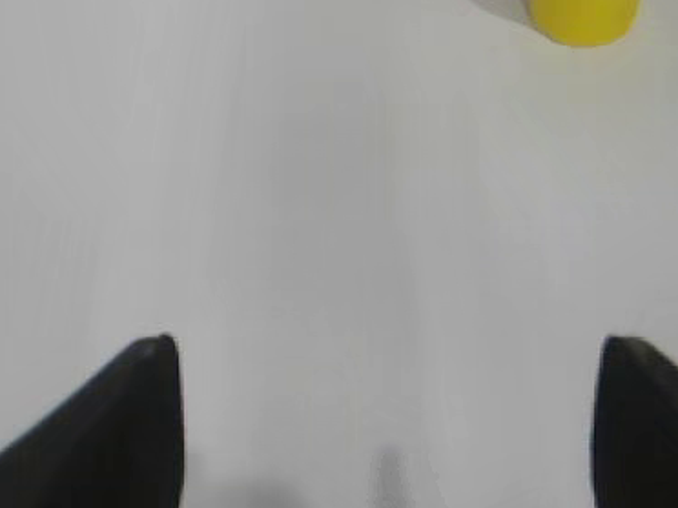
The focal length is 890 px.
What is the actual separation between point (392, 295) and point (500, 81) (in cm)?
12.0

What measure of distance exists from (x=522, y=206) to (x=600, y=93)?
7.1cm

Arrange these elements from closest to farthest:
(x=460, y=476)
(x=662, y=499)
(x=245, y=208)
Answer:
(x=662, y=499)
(x=460, y=476)
(x=245, y=208)

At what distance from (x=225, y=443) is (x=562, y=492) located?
11.0cm

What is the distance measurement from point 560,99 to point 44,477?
331mm

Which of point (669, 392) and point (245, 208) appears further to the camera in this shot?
point (245, 208)

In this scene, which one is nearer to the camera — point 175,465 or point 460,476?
point 175,465

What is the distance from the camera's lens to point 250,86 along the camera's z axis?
0.411m

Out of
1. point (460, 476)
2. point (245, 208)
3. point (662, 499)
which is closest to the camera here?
point (662, 499)

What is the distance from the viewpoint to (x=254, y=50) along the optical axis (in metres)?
0.426

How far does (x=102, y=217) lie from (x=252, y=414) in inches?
4.55

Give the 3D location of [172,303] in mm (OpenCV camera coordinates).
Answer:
(-63, 18, 347)

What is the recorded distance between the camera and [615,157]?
356mm

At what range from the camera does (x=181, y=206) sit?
0.374 metres

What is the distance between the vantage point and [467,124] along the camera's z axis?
37.8 centimetres

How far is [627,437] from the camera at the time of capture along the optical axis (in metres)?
0.109

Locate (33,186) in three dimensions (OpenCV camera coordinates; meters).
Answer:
(-0.132, -0.030, 0.392)

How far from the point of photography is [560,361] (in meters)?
0.309

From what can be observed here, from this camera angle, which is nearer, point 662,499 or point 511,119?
point 662,499

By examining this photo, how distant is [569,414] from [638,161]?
114mm

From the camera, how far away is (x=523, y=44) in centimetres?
40.2

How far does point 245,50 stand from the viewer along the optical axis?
42.7cm

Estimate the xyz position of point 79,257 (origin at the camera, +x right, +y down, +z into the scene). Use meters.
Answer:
(-0.104, 0.001, 0.366)
